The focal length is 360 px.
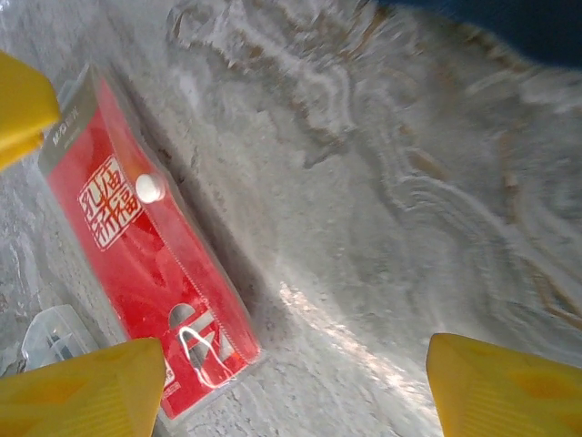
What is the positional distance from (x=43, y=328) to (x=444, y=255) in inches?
8.41

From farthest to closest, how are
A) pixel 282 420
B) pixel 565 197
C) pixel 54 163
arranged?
1. pixel 54 163
2. pixel 282 420
3. pixel 565 197

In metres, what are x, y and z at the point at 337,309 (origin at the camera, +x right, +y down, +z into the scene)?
(0.016, 0.033, 0.129)

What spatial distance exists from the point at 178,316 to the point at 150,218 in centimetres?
4.5

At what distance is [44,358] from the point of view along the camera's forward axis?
0.199 m

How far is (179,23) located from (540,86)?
143mm

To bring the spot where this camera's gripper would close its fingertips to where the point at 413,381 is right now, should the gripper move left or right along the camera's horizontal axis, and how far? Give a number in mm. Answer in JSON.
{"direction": "right", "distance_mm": 39}

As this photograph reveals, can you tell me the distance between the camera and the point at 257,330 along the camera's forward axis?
5.76 inches

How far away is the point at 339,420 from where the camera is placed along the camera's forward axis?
13.1 cm

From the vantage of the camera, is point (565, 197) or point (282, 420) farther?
point (282, 420)

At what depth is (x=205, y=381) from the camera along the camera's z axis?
15.1cm

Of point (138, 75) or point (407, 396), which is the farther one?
point (138, 75)

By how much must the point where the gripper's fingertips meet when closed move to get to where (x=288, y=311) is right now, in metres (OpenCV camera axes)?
(-0.003, 0.001, 0.045)

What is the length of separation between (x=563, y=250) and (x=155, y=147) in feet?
0.532

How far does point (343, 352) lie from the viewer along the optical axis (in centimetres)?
12.9

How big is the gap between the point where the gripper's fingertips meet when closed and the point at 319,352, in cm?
4.4

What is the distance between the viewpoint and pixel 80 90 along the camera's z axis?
0.186 m

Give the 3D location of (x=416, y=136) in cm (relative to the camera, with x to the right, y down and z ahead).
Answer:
(4.0, -2.6, 11.3)

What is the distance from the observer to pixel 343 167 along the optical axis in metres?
0.125

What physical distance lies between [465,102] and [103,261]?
176mm

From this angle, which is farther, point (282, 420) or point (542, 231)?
point (282, 420)

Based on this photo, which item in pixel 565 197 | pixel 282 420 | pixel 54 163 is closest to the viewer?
pixel 565 197

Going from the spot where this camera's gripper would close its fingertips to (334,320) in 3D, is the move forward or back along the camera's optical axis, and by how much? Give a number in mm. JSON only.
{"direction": "forward", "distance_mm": 37}

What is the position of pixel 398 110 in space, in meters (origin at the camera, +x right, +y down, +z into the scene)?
(0.035, -0.035, 0.116)

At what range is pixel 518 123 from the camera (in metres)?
0.100

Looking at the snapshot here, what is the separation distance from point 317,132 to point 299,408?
4.20 inches

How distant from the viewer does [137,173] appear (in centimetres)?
15.9
